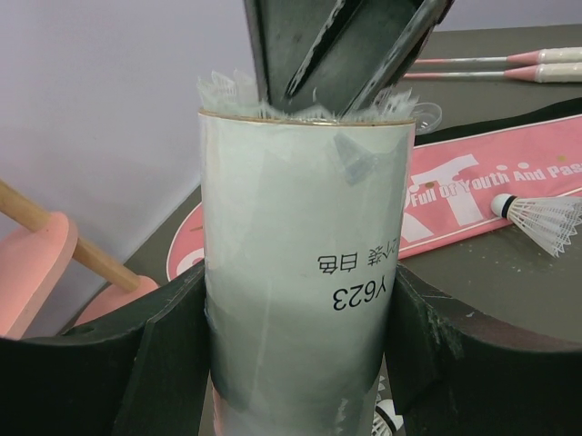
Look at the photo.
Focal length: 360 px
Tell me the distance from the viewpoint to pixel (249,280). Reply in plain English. That's 8.8 cm.
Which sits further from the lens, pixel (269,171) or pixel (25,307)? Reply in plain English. Pixel (25,307) is farther.
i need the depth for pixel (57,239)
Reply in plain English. Pixel (57,239) sits about 41.0 cm away.
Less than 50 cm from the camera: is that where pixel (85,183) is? no
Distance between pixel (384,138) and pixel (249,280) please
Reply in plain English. It comes to 4.6 cm.
